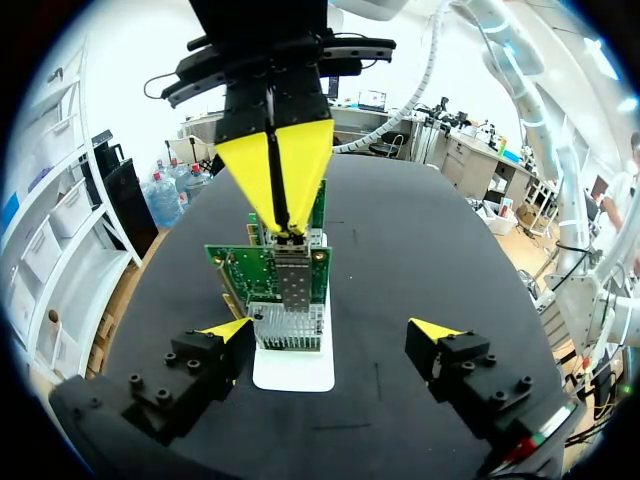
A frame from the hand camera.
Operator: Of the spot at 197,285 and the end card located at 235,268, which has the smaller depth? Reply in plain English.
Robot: The end card located at 235,268 is nearer.
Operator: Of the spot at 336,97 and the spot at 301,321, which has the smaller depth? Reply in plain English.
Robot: The spot at 301,321 is nearer.
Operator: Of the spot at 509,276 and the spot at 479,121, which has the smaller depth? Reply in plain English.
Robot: The spot at 509,276 is nearer.
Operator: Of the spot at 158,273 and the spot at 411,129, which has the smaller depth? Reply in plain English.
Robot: The spot at 158,273 is nearer.
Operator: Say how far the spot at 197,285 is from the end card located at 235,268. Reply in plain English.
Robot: About 7.8 inches.
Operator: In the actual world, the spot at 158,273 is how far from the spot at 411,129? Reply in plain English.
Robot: About 113.0 inches.
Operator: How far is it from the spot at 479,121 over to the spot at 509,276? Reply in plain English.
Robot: Estimated: 130.8 inches.
